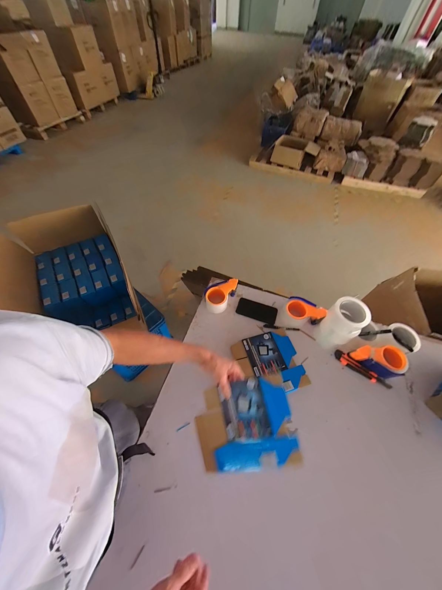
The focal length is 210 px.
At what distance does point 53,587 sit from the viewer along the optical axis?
0.21 m

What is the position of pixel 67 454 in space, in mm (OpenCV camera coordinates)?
(-193, 200, 260)

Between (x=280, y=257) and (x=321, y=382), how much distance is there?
2.04 metres

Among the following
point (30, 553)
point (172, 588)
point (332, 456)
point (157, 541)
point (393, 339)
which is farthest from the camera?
point (393, 339)

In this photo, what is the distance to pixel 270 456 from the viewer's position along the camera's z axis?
1.637ft

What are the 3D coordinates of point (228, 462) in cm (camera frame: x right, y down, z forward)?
(2.0, 43.2, 53.3)

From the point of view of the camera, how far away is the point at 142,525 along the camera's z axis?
1.648ft

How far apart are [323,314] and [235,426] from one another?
1.592ft

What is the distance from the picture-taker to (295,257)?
2.49m

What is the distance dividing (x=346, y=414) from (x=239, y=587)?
64.6 cm

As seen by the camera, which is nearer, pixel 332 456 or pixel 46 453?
pixel 46 453

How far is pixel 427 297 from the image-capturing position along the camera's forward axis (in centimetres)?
133.4

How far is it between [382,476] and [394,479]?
0.092 ft

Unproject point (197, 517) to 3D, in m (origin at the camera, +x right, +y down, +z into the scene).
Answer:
(-0.058, 0.557, 0.518)

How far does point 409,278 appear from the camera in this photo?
972 mm

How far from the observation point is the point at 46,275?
1.00 m

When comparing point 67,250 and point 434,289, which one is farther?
point 434,289

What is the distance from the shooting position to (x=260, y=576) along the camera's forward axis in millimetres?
667

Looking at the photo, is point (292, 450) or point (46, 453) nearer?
point (46, 453)

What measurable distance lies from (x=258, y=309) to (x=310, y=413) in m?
0.39

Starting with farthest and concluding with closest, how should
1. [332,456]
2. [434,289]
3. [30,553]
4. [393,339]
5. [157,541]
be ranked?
[434,289] → [393,339] → [332,456] → [157,541] → [30,553]

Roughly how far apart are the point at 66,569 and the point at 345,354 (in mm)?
801

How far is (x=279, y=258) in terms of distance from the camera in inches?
101.11
